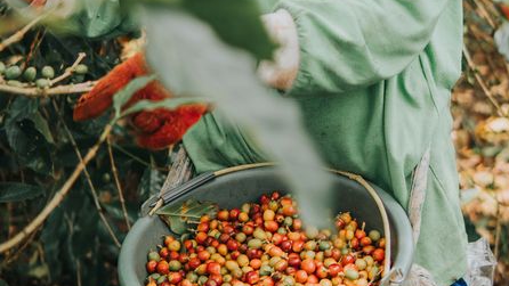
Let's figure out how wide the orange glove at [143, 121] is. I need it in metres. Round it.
0.1

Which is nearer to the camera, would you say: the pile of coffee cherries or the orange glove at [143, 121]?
orange glove

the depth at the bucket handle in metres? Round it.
1.5

